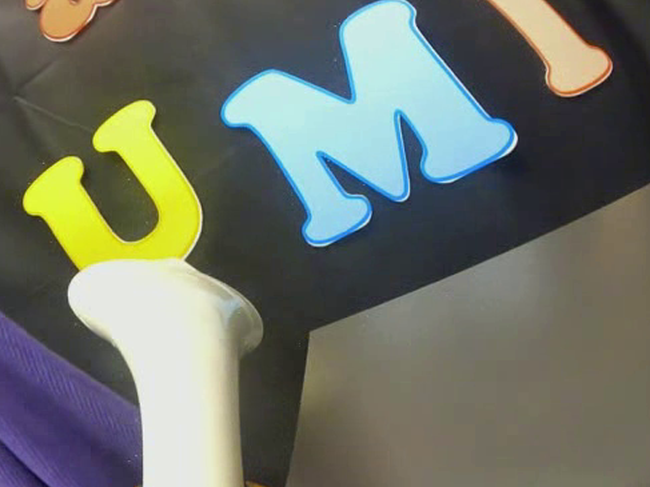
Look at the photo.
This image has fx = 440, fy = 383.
Is the steamer near <186, 444> nearer than 6.8 cm to the camera or not?

No

Which has the larger depth value, the point at <14, 51> or the point at <378, 484>? Reply in plain English.

When the point at <14, 51> and the point at <378, 484> are compared by camera distance, the farther is the point at <14, 51>.

Which lies at the greater depth: the point at <486, 406> or the point at <506, 126>? Reply in plain English.

Of the point at <486, 406> and the point at <506, 126>, the one sitting further away is the point at <506, 126>.

What's the range from the camera to the point at <287, 179>? Reply in plain English.

The point at <287, 179> appears at a camera distance of 65.4 cm.

